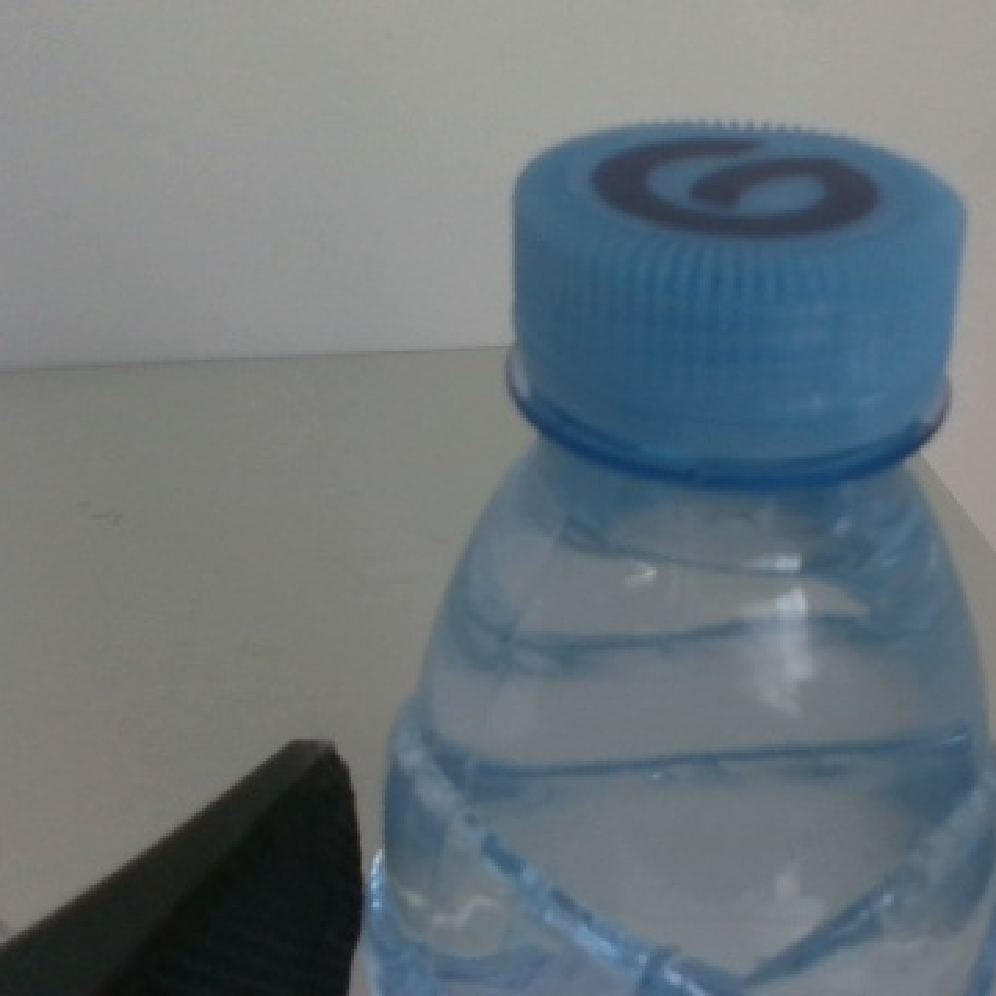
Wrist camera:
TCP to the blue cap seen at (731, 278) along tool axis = 29.8 cm.
